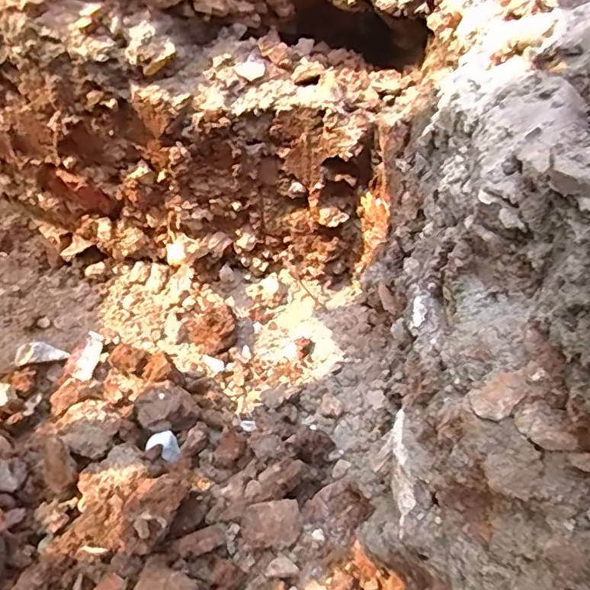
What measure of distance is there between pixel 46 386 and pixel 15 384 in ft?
0.169

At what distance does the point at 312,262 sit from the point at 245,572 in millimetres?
432

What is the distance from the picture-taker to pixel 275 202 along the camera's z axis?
30.00 inches

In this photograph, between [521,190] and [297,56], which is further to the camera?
[297,56]

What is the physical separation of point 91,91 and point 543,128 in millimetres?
554

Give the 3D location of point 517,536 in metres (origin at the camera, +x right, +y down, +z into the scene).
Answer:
(0.123, 0.134, 0.295)

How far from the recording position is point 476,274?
1.214 feet

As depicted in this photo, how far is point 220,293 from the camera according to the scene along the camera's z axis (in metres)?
0.830

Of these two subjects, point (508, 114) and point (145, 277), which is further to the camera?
point (145, 277)

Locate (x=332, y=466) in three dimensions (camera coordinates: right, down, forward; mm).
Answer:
(43, 195, 603)

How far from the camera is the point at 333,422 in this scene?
2.161 feet

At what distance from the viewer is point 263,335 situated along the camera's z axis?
0.790m

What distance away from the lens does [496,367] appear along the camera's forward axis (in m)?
0.312

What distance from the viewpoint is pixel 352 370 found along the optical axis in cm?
71.0

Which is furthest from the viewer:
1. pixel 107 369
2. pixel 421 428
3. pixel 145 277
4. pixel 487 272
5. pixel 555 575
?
pixel 145 277

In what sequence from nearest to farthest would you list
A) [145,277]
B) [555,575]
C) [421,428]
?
[555,575], [421,428], [145,277]

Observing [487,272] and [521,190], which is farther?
[487,272]

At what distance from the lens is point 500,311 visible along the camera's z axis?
0.339 meters

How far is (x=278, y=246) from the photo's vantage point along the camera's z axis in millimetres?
803

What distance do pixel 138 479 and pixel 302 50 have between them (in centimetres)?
55.5

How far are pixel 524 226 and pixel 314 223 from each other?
47.3cm

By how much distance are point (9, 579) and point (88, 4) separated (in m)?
0.631

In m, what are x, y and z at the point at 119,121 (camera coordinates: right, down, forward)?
(-0.228, -0.225, 0.689)
